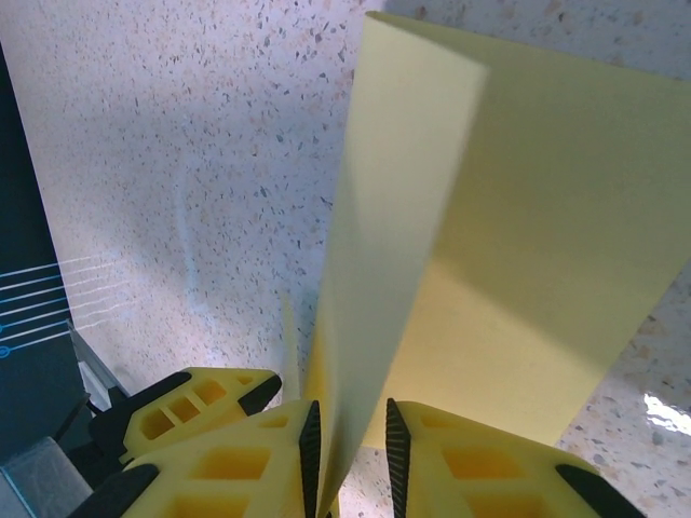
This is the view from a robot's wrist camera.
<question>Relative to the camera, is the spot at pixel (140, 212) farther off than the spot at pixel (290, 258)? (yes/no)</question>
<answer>Yes.</answer>
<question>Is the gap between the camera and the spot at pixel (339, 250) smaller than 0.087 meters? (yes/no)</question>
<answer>No.</answer>
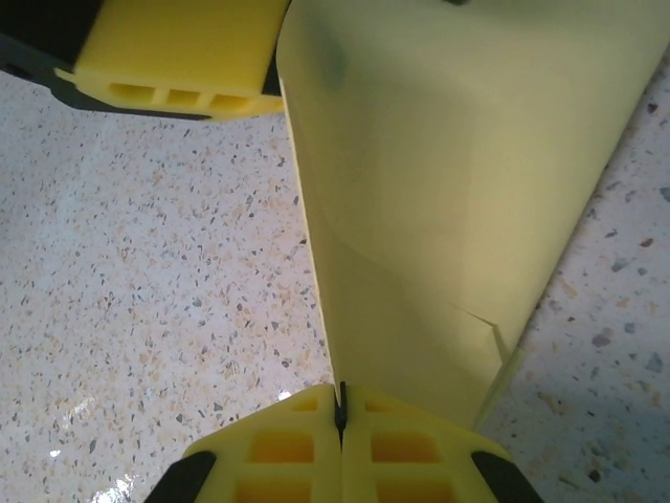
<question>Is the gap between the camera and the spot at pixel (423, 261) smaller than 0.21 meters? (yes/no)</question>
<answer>Yes.</answer>
